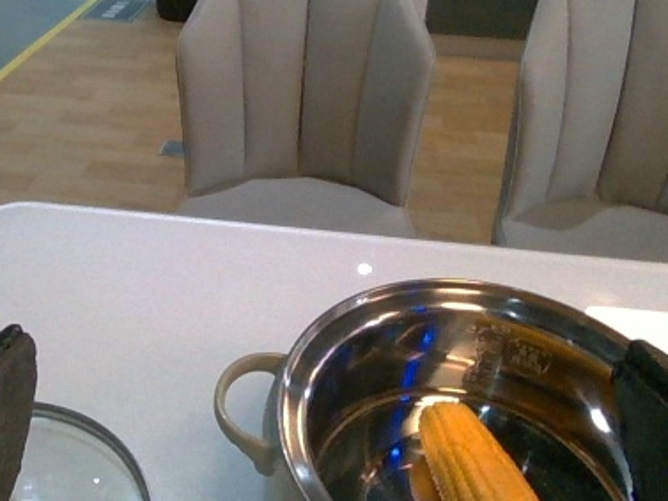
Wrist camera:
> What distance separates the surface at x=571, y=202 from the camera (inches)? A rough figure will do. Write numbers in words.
fifty-nine inches
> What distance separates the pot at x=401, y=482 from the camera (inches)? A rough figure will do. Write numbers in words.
nineteen inches
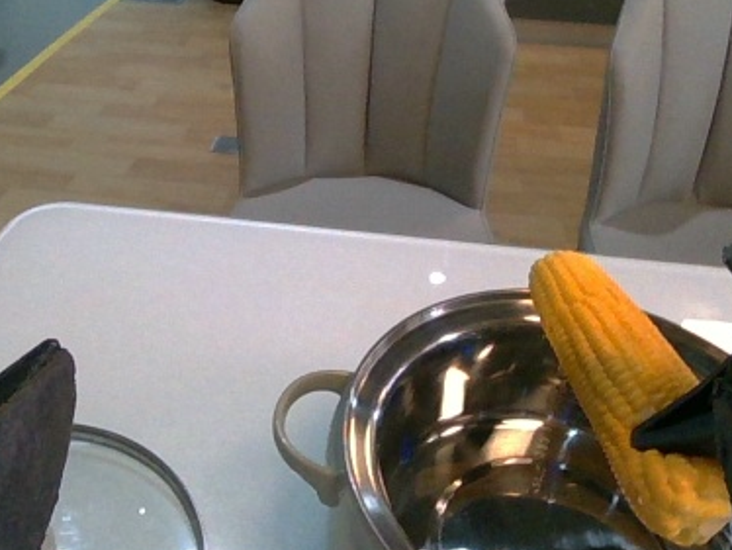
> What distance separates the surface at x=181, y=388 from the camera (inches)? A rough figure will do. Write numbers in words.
twenty-four inches
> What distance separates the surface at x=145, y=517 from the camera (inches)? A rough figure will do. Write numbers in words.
twenty inches
